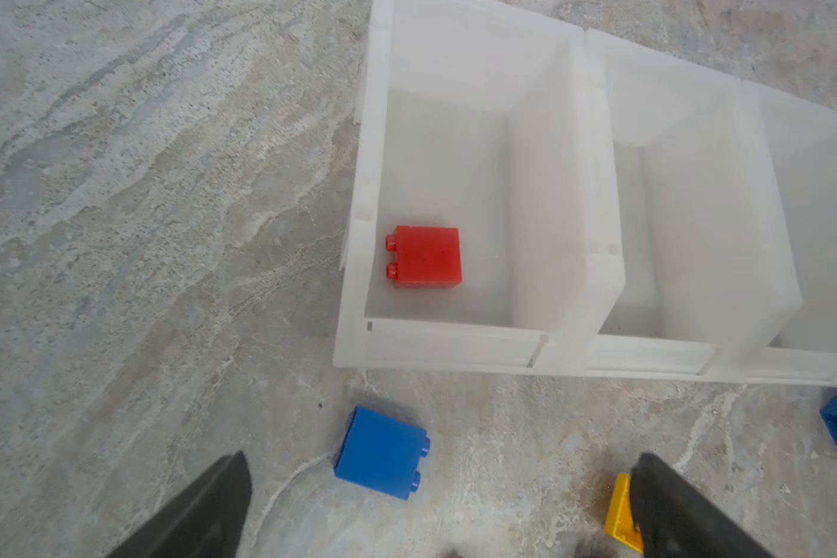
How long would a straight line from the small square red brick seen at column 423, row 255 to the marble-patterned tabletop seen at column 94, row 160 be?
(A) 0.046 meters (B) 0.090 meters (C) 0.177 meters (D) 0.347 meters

C

